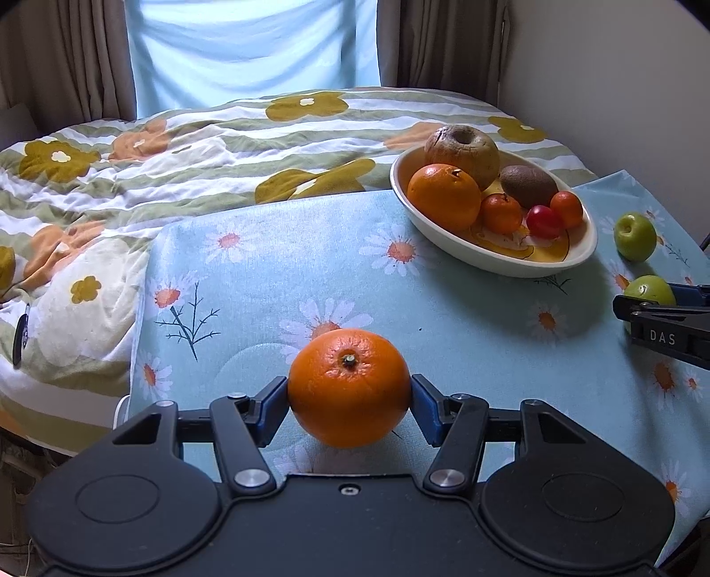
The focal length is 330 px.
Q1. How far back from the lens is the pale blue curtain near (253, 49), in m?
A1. approx. 1.054 meters

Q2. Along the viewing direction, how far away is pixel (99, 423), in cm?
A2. approx. 42.3 centimeters

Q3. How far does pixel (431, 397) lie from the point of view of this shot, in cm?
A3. approx. 11.4 centimeters

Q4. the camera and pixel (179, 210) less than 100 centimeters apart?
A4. yes

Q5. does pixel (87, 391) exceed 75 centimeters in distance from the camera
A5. no

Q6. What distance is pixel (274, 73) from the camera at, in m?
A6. approx. 1.163 meters

